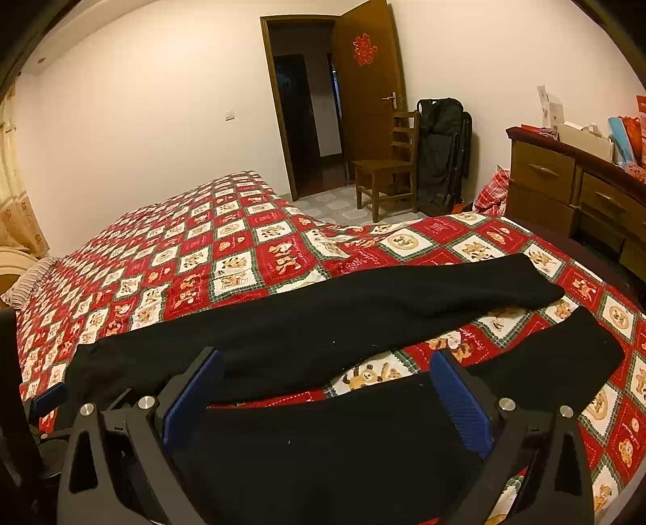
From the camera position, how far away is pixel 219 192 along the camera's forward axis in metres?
0.89

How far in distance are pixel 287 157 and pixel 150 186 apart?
4.421ft

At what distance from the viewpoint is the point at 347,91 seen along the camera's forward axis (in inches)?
80.68

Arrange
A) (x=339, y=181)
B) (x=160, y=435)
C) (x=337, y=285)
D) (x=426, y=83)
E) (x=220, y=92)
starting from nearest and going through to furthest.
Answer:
(x=160, y=435), (x=337, y=285), (x=426, y=83), (x=220, y=92), (x=339, y=181)

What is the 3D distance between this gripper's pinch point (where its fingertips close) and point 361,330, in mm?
136

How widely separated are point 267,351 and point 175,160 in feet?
7.28

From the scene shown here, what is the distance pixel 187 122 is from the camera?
160.3cm

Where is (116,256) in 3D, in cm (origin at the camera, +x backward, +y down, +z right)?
(-65.4, -8.0, -75.7)

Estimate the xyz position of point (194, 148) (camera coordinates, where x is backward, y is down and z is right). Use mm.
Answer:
(-1751, -1151, -1168)

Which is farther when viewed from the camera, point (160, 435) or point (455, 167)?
point (455, 167)

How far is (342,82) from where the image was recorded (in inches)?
80.48

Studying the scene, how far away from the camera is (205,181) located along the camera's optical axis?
194.2 centimetres

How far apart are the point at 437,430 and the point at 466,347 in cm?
10.3

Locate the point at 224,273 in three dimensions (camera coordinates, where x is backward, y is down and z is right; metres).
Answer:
(-0.424, -0.009, -0.184)

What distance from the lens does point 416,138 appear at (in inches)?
60.68

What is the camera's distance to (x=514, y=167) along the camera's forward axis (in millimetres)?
683

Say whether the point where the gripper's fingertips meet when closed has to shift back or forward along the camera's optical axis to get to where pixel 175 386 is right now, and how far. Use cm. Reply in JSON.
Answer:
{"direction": "back", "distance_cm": 5.4}

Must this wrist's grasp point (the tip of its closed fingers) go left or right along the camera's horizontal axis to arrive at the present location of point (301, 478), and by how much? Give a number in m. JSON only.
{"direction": "left", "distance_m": 0.021}

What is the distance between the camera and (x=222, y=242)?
0.54 meters

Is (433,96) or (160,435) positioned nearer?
(160,435)

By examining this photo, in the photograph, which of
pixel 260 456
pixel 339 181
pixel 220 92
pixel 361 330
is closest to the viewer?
pixel 260 456

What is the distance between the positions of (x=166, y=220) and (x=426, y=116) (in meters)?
1.76

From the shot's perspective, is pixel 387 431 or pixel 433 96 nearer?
pixel 387 431

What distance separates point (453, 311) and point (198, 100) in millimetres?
2410

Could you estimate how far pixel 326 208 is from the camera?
2.22m

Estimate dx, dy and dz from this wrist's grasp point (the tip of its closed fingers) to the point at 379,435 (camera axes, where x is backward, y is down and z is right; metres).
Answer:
(-0.043, 0.093, 0.043)

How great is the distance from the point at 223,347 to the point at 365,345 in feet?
0.57
